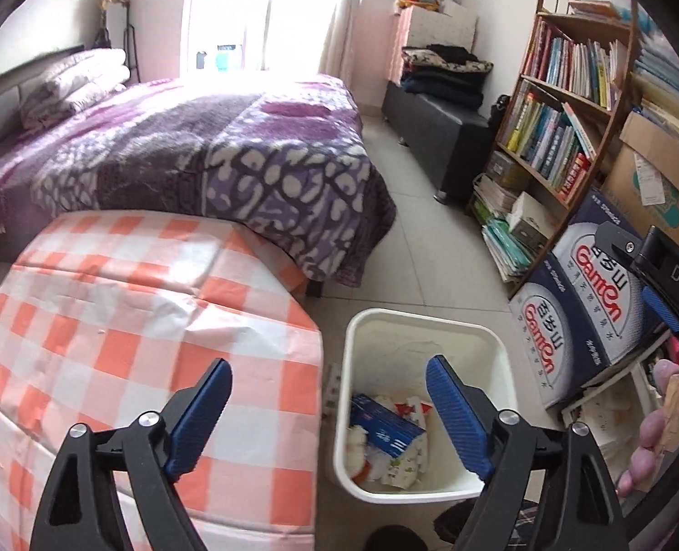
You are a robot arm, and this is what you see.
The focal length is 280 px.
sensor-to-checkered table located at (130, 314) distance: 26.7 centimeters
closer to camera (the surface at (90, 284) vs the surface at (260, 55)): the surface at (90, 284)
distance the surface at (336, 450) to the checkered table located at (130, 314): 27.8 centimeters
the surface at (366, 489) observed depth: 37.8 centimeters
